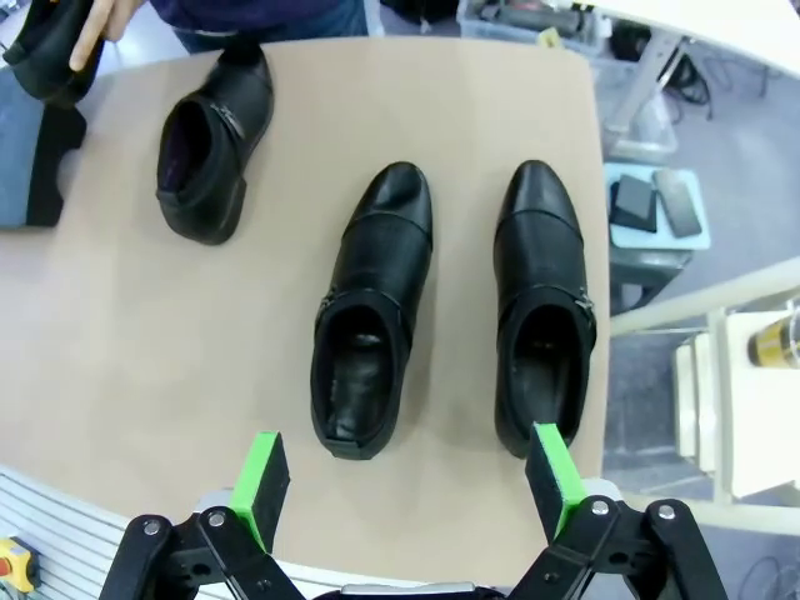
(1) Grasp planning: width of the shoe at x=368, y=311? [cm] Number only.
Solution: 7.1
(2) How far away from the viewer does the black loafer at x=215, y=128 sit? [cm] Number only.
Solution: 38.5
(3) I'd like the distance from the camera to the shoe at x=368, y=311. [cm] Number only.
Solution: 35.2
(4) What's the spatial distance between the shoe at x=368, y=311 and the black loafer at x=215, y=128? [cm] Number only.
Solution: 23.3
